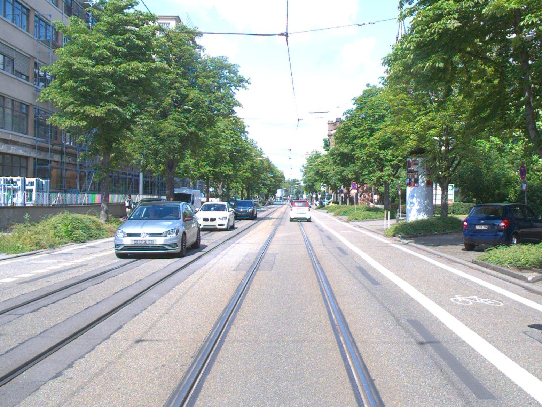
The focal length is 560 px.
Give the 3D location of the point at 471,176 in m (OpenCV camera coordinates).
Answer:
(12.56, -1.59, 34.61)

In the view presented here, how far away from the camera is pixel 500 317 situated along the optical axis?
24.9ft

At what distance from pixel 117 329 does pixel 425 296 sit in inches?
194

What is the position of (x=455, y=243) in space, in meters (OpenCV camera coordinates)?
(6.86, 1.42, 20.64)

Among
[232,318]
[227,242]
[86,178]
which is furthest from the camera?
[86,178]

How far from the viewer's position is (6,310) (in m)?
7.89

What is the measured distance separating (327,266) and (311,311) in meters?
5.16

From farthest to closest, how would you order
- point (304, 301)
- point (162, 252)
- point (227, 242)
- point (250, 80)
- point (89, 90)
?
point (250, 80) > point (89, 90) > point (227, 242) > point (162, 252) > point (304, 301)

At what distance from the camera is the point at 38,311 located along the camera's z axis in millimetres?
7773

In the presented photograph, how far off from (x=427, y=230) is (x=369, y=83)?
2423cm

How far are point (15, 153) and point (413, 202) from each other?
31596 millimetres

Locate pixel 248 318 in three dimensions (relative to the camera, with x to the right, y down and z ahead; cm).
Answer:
(-29, 143, 738)

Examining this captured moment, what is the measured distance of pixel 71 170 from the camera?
177 ft

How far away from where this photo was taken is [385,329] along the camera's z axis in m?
6.77

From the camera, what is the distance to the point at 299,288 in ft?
31.8

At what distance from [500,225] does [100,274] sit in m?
11.5

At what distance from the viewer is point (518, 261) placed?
1282cm

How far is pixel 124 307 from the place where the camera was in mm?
8053

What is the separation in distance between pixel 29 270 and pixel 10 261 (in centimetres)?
283

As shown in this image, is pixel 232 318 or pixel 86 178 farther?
pixel 86 178

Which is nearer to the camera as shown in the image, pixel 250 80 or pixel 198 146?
pixel 250 80

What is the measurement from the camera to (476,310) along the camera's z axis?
8034mm

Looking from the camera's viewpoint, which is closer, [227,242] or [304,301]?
[304,301]
